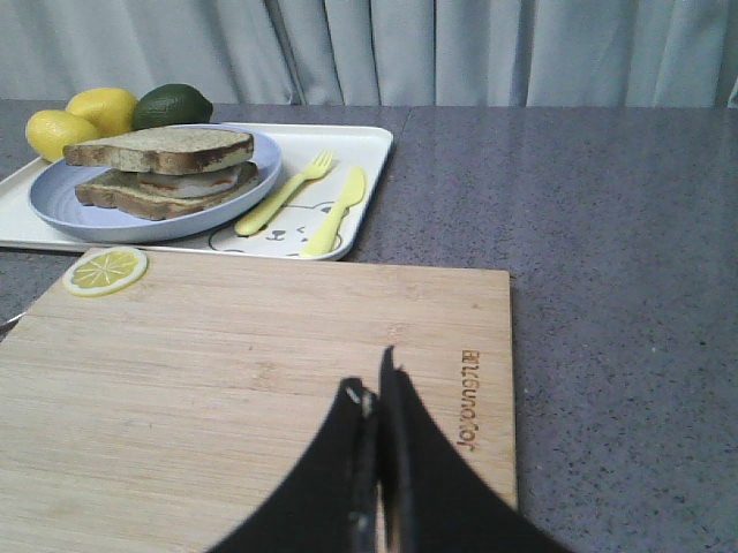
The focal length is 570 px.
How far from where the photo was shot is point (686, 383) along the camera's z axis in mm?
331

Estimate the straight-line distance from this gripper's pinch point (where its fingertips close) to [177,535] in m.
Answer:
0.188

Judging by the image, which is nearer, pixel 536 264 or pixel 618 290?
pixel 618 290

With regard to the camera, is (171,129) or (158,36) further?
(158,36)

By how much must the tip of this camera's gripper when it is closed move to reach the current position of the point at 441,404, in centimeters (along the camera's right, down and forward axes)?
(3.8, 4.4, 19.0)

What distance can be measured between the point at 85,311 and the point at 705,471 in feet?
1.248

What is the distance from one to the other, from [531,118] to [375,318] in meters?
0.409

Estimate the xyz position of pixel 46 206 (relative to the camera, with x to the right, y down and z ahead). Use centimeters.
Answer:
(-27.9, -4.9, 50.2)

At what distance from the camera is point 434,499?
0.234 ft

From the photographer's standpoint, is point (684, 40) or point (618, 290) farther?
point (684, 40)

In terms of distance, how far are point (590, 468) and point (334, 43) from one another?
57.0cm

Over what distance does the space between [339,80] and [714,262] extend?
18.89 inches

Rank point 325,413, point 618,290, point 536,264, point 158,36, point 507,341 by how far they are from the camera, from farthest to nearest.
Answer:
1. point 158,36
2. point 536,264
3. point 618,290
4. point 507,341
5. point 325,413

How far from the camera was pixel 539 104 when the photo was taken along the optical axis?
0.694 metres

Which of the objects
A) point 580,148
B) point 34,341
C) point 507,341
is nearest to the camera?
point 507,341

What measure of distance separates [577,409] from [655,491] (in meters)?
0.055

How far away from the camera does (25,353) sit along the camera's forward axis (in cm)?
35.9

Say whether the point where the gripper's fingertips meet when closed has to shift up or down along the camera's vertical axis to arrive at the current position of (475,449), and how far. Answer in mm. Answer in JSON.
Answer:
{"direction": "down", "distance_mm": 60}

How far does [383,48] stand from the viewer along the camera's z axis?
2.257 ft

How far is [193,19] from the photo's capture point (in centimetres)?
71.6

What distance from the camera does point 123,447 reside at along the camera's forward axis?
297 millimetres

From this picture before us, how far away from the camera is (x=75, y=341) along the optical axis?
365mm

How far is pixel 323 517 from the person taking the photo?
6.8 centimetres

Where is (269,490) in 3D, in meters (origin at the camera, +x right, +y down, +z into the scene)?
(-0.046, 0.108, 0.271)

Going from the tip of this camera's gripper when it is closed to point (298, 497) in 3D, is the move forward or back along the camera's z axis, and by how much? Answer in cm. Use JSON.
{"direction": "back", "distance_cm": 4.4}

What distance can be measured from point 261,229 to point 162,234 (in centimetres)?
8.1

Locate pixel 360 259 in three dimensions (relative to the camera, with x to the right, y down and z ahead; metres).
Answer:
(-0.004, -0.003, 0.449)
